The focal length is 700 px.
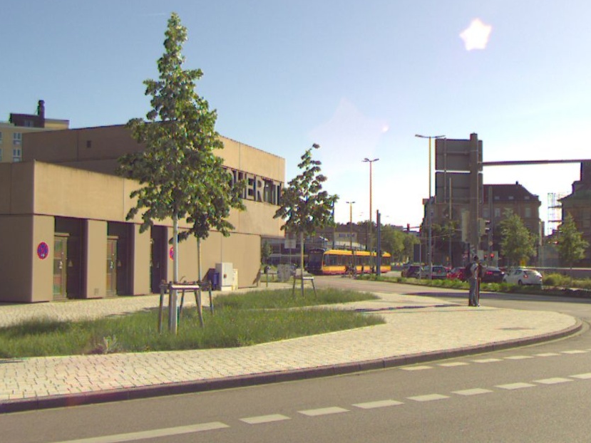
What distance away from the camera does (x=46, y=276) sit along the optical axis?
23343 mm

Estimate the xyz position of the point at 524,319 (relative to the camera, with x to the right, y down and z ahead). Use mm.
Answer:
(5343, 2212, 16789)

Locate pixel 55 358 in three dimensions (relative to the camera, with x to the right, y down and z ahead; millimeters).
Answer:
(-3440, 1890, 9822)

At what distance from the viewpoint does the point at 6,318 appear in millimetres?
16913

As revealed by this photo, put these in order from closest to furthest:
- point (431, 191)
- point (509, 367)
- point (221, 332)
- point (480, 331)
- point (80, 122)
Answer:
point (509, 367), point (221, 332), point (480, 331), point (431, 191), point (80, 122)

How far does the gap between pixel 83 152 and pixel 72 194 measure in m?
8.94

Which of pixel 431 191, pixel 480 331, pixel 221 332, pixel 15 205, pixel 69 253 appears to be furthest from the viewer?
pixel 431 191

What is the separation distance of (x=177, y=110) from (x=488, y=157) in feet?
53.5

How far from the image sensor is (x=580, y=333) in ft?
46.9

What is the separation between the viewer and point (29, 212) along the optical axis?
2278 cm

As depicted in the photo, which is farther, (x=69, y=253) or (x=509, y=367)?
(x=69, y=253)

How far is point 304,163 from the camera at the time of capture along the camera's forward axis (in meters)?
27.0

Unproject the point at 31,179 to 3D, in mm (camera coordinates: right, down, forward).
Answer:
(-8776, -1321, 22800)

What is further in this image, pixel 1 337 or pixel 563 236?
pixel 563 236

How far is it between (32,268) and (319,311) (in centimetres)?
1082

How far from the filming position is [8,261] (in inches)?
902

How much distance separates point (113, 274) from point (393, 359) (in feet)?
62.8

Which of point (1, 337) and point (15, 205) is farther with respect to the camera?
point (15, 205)

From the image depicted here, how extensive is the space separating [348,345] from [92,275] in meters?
16.6

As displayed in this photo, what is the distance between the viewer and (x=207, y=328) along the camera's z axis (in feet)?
40.4

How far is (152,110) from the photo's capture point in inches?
517

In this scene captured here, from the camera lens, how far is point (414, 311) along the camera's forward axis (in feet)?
64.7

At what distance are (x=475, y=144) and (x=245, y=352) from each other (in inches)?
747
